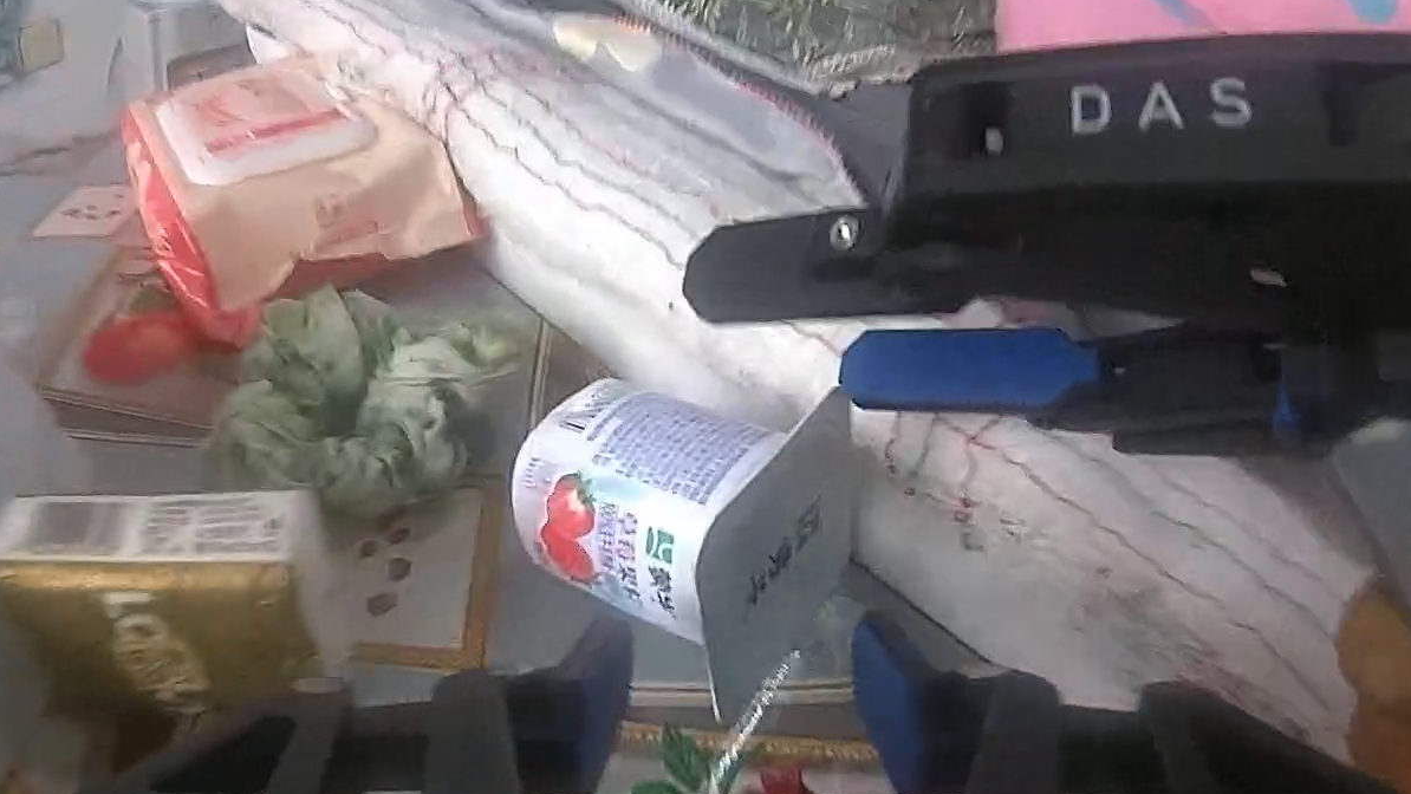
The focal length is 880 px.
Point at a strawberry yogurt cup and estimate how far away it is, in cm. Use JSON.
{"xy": [641, 506], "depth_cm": 17.9}
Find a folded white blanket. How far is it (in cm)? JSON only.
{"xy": [617, 187], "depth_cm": 28.2}
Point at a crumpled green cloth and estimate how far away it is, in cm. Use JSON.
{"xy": [357, 399], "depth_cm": 23.1}
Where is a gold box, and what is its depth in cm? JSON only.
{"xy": [156, 612], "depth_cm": 14.1}
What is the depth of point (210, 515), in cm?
14.9
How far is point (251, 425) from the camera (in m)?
0.206
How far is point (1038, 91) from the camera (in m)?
0.089
